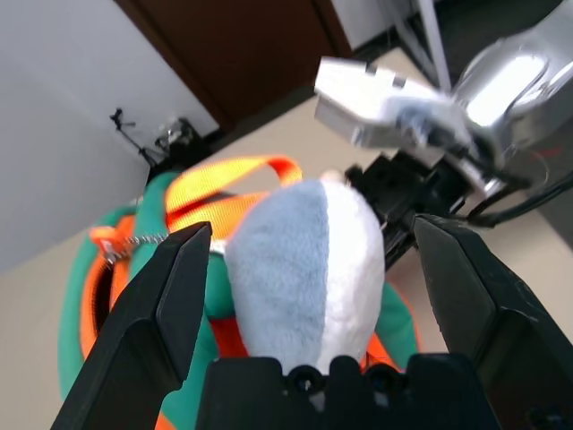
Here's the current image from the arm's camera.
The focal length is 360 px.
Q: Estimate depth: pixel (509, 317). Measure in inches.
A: 2.9 inches.
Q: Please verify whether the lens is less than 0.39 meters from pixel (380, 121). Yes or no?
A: Yes.
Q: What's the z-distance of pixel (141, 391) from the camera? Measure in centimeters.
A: 7.9 centimeters.
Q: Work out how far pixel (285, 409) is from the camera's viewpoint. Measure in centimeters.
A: 6.0 centimeters.
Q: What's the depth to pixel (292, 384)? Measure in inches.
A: 2.5 inches.
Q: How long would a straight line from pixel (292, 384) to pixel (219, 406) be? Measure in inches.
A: 0.5 inches.
